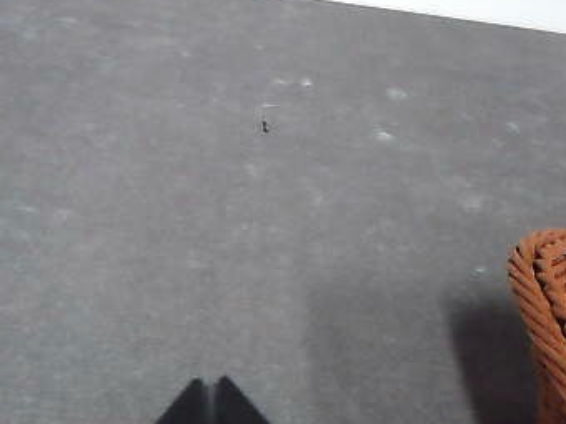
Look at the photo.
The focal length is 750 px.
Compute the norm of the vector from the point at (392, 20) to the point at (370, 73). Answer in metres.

Approx. 0.146 m

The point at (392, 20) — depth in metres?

Approx. 0.707 m

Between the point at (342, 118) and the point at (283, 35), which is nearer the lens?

The point at (342, 118)

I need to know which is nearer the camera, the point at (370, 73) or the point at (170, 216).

The point at (170, 216)

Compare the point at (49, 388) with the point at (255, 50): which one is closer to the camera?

The point at (49, 388)

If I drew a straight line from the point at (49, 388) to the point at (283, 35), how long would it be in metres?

Approx. 0.424 m

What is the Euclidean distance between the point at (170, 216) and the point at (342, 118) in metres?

Approx. 0.176 m

